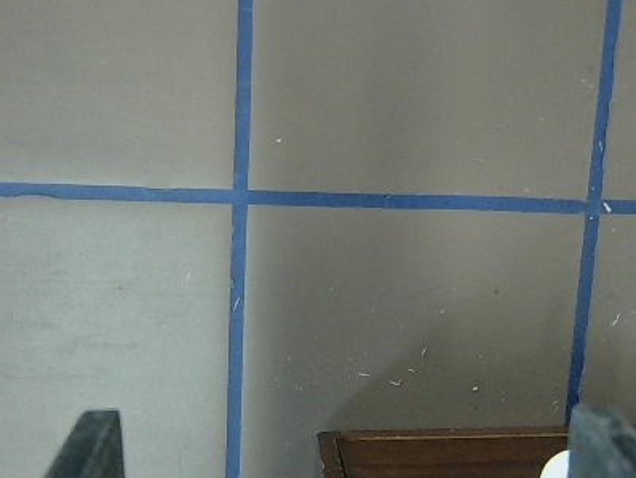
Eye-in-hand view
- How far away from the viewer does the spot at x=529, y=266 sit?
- 518 millimetres
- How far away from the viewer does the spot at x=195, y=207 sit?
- 492 millimetres
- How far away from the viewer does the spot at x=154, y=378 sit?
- 508 millimetres
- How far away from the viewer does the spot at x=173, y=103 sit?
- 480 millimetres
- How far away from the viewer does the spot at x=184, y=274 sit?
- 499 millimetres
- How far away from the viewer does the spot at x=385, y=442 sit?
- 509 millimetres
